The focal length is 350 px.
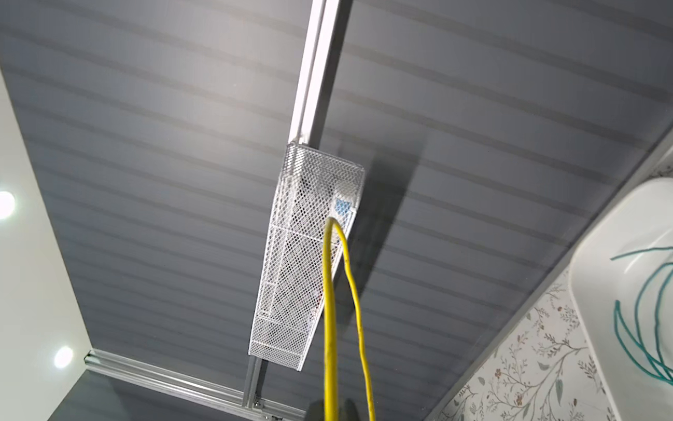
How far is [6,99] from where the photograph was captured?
0.57 metres

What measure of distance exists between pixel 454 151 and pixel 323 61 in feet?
0.73

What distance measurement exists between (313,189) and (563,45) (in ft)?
1.12

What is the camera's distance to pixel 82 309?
885mm

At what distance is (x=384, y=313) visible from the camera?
0.73 meters

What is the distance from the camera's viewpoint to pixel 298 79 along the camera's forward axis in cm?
48.7

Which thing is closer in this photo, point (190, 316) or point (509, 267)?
point (509, 267)

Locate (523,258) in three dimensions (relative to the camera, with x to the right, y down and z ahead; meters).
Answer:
(0.322, 0.079, 0.602)

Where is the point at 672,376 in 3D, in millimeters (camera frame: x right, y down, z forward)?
(333, 154, 344)

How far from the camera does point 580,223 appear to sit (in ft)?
1.80

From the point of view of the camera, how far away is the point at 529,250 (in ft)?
1.93

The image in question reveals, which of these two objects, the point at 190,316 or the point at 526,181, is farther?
the point at 190,316

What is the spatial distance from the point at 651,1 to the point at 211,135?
1.888 ft

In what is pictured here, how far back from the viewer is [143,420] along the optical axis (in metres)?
0.91

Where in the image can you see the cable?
(328,295)

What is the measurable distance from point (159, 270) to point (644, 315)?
816 millimetres

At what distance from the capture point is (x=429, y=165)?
1.745ft

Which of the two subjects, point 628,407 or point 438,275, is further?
point 438,275
